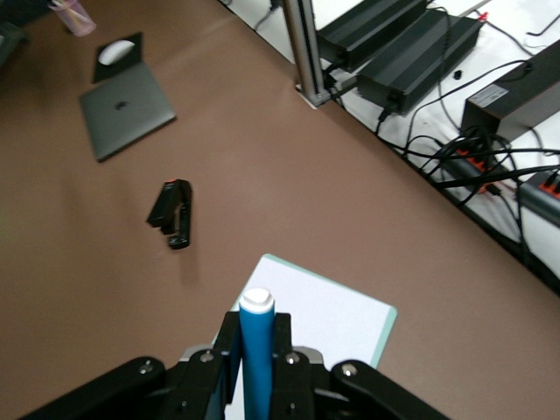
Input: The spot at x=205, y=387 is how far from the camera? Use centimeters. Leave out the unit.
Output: 10.0
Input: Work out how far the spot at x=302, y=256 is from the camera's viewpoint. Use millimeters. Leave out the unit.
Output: 541
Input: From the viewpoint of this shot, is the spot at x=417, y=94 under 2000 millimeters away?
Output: Yes
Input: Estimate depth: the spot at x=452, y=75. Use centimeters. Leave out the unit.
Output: 67.4
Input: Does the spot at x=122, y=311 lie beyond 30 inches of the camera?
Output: No
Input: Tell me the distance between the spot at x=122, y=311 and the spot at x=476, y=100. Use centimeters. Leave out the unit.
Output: 67.4
